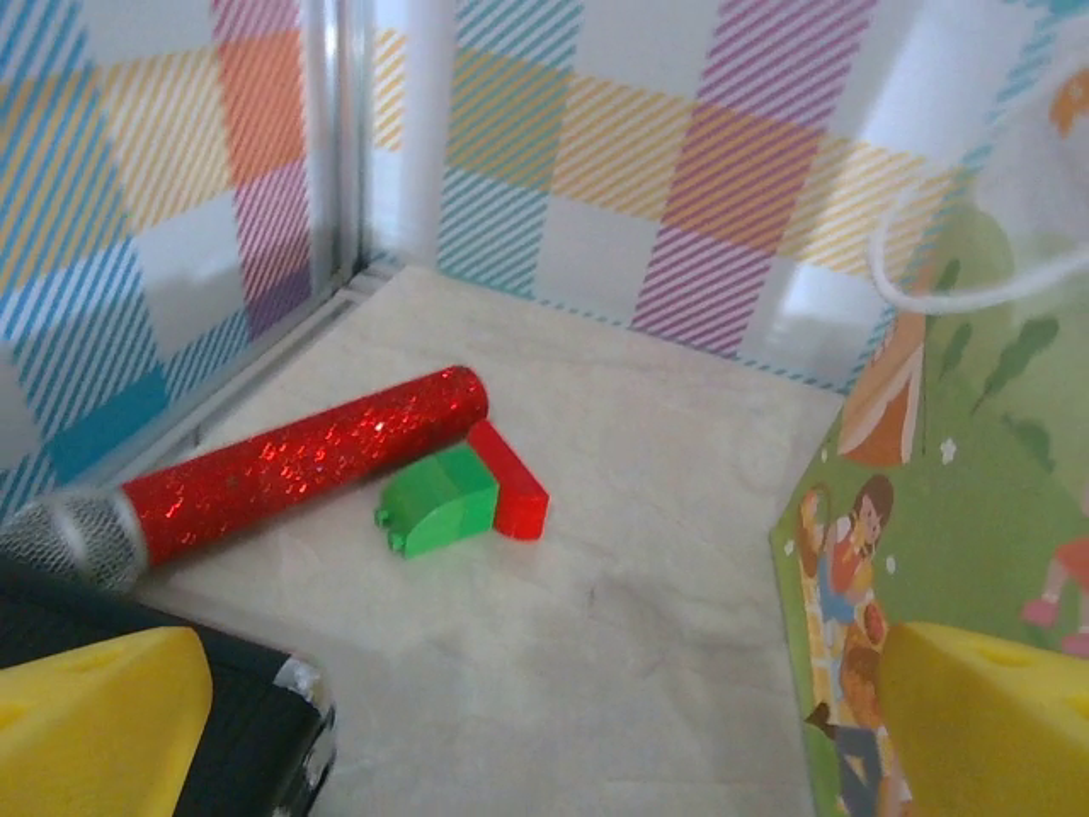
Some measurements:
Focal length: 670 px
length estimate for the red glitter tube:
177 millimetres.
the red glitter tube - width:
36 millimetres.
lens-to-black case distance:
179 millimetres.
line length the black case near column 262, row 761 to the red glitter tube near column 191, row 502:
134 millimetres.
